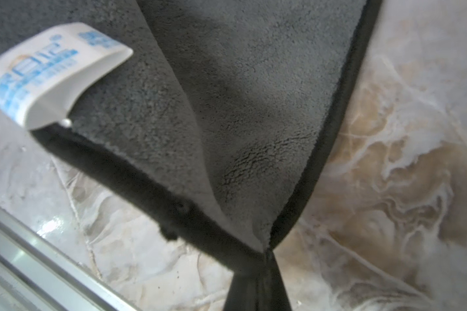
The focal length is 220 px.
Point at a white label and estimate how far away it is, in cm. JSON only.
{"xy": [49, 75], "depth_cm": 6.6}
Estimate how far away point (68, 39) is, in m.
0.075
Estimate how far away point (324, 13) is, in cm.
11.0
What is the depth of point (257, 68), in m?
0.117
